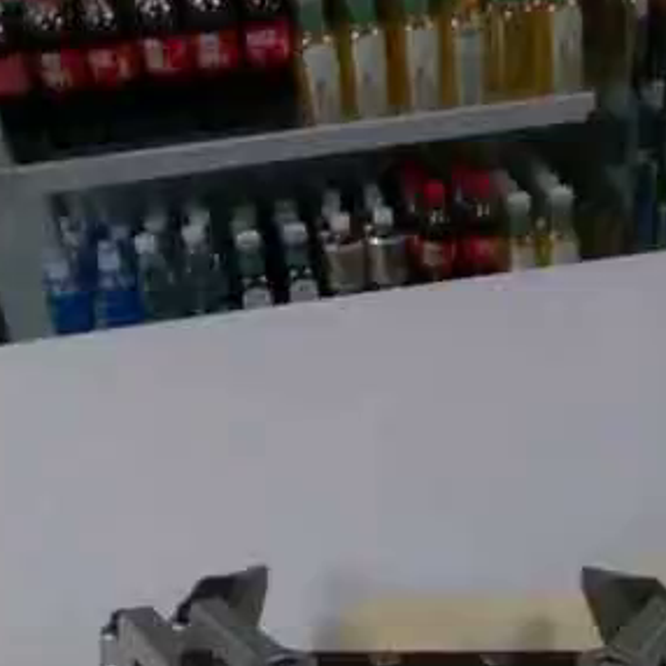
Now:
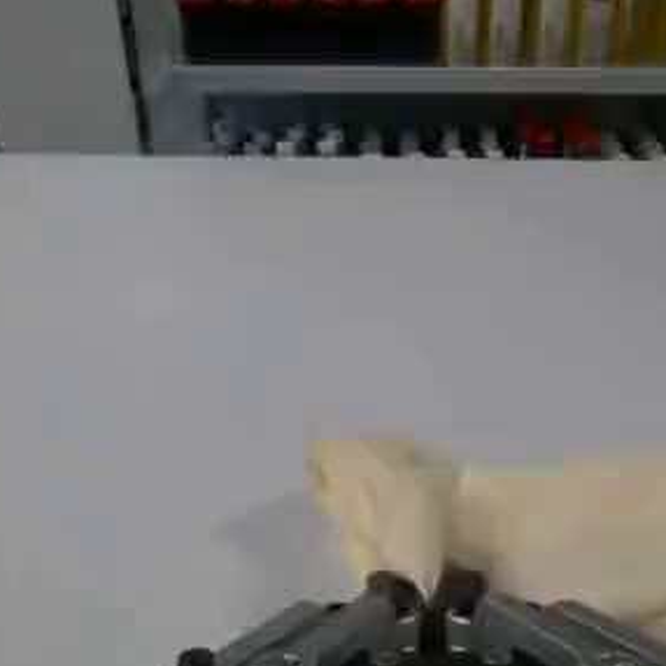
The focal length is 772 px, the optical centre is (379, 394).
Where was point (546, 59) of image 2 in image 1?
[420, 102]
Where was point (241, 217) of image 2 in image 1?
[59, 464]
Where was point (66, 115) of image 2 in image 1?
out of view
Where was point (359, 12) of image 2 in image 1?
[204, 80]
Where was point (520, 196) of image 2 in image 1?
[455, 350]
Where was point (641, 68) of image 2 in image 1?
[524, 100]
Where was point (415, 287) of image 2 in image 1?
[343, 588]
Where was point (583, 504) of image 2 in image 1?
out of view
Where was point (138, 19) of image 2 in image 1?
out of view
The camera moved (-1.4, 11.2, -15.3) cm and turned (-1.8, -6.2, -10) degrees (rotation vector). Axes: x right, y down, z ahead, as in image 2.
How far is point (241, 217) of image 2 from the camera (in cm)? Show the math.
Match in image 1: (59, 464)
Lens distortion: small
Corrected for the turn = (59, 464) rotated by (1.8, 6.2, 10) degrees = (148, 390)
Disparity in y = 390 - 217 = 173 px
Pixels from centre = 390 - 394 = -4 px
Depth = (focal length × move down - pixels from centre × move ahead) / disparity = (772 × 11.2 - (-4) × (-15.3)) / 173 = (8646.4 - 61.2) / 173 = 8585.2 / 173 = 49.6 cm
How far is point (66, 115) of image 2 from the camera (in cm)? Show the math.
Match in image 1: out of view, so can't triangulate
Estimated depth ≈ 191.2 cm
